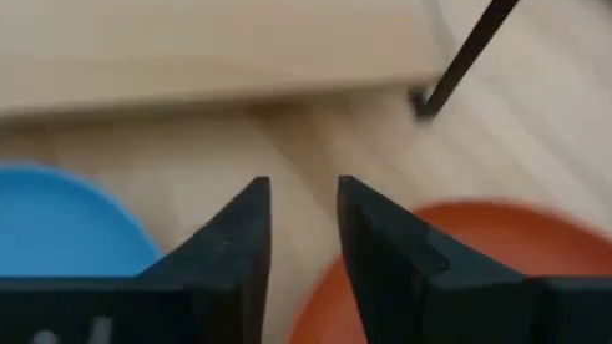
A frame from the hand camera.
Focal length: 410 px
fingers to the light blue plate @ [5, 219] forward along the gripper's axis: 7 centimeters
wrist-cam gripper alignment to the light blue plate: left 14 centimeters and down 6 centimeters
